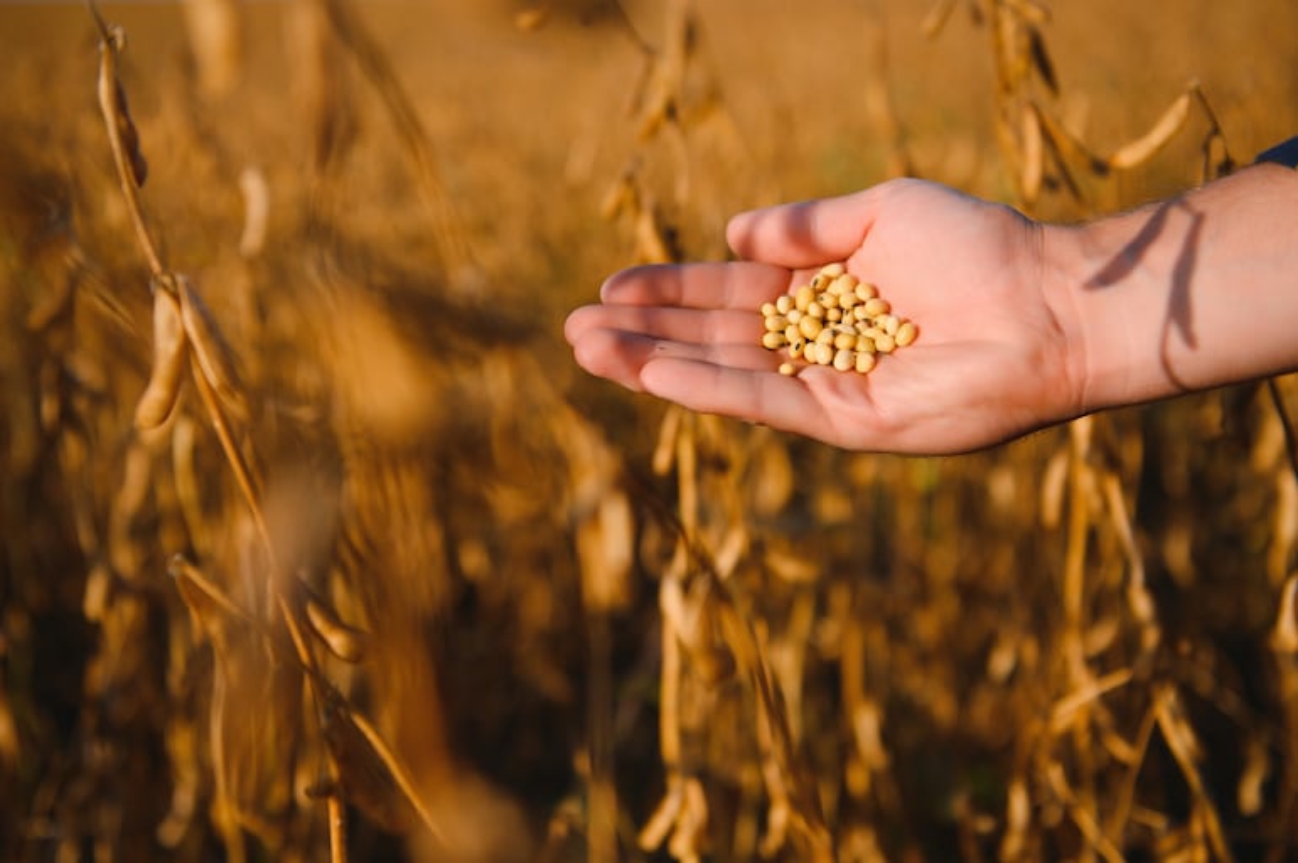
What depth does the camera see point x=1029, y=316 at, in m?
Approximately 0.507 meters
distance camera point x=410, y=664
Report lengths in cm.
Approximately 32.1 centimeters
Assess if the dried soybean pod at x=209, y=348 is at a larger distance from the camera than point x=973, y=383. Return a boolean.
False
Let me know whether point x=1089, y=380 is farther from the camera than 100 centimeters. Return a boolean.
False
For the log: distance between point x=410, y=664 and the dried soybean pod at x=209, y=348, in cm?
Approximately 10.6 centimeters
